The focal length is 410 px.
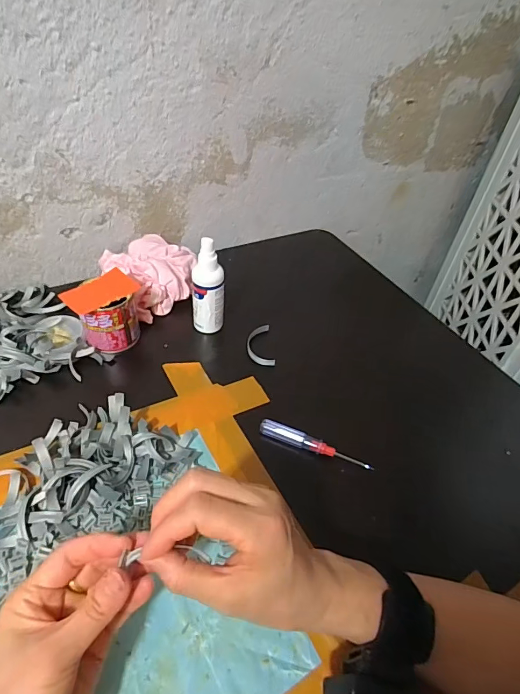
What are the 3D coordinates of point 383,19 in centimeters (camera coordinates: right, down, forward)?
(17.4, -46.5, 58.1)

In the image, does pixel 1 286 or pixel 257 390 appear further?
pixel 1 286

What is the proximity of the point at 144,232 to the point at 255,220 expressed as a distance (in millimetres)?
195

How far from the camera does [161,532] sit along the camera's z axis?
0.775ft

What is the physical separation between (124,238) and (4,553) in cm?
42.3

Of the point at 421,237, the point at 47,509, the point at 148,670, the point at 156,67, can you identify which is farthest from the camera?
the point at 421,237

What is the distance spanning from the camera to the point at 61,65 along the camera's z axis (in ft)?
1.441

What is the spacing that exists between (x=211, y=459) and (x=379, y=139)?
622mm

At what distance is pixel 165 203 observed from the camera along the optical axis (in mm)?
598

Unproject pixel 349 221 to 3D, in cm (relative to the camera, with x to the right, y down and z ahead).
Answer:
(18.1, -25.4, 82.7)

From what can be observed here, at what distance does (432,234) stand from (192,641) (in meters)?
0.978

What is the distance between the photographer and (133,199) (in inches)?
22.46

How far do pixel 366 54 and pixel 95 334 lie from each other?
560 mm

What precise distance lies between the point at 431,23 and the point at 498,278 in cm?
42.2

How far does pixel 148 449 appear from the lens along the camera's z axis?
1.306ft

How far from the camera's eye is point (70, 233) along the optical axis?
55.7 centimetres

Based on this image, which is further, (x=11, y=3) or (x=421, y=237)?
(x=421, y=237)

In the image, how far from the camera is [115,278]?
499 millimetres

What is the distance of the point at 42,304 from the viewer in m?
0.562

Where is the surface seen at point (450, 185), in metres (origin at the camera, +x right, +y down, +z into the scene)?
(0.424, -0.358, 0.911)

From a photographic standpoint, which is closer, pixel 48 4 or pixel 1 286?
pixel 48 4

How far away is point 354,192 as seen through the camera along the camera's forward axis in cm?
77.8

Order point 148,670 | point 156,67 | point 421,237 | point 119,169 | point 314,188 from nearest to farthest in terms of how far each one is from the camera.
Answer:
point 148,670 → point 156,67 → point 119,169 → point 314,188 → point 421,237
